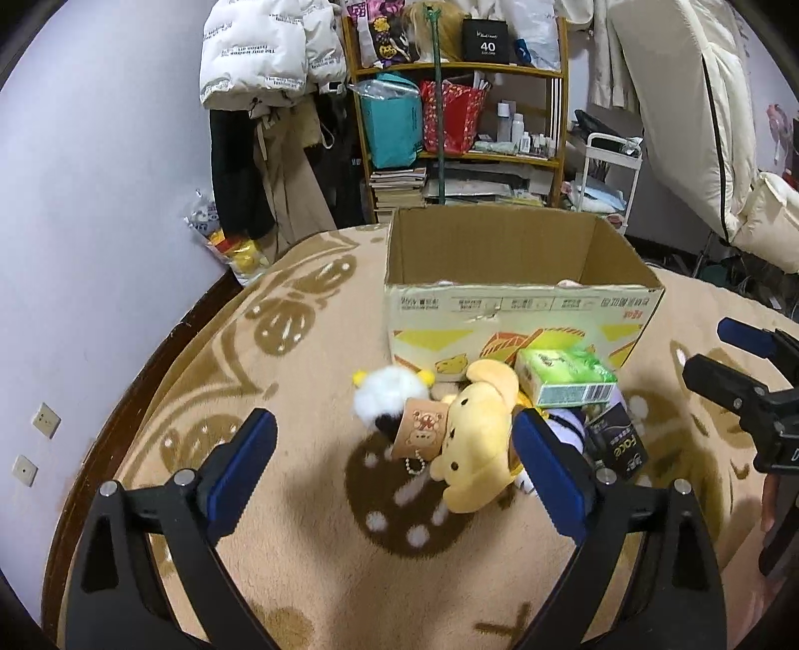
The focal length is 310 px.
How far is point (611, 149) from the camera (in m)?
0.612
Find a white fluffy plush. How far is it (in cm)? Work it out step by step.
Position in the image: (384, 391)
Edge pixels: (355, 412), (417, 375)
Apparent size = sqrt((417 - 355)^2 + (412 - 375)^2) = 72 px
Physical size: about 5.6 cm
Distance from the camera = focal length * physical size / apparent size = 310 * 5.6 / 72 = 24.1 cm
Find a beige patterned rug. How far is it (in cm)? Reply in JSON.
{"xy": [345, 551], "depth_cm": 18.2}
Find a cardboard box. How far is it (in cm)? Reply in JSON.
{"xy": [464, 303], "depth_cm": 20.8}
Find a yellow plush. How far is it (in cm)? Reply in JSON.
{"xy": [473, 463], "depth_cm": 18.1}
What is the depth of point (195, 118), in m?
0.758
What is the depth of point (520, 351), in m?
0.236
